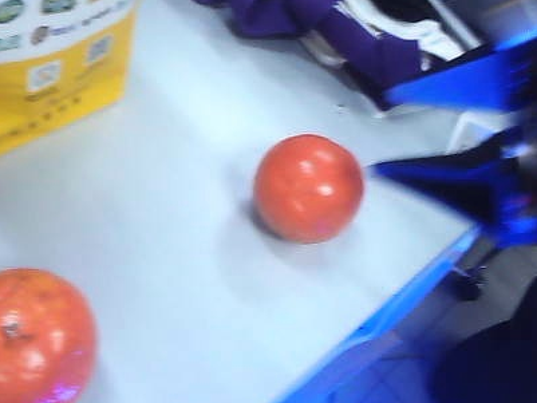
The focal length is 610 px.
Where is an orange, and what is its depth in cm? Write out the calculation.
Position in the image: (308, 188)
Edge pixels: (253, 188), (364, 188)
Size in the image = 364 - 253 = 111 px
Physical size ≈ 7.5 cm
Distance = focal length × physical size / size in the image = 610 × 7.5 / 111 = 41.2 cm
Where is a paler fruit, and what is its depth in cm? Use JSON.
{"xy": [14, 350], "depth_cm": 27.0}
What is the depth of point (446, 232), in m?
0.499
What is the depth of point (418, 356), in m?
1.329
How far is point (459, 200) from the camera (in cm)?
33.5
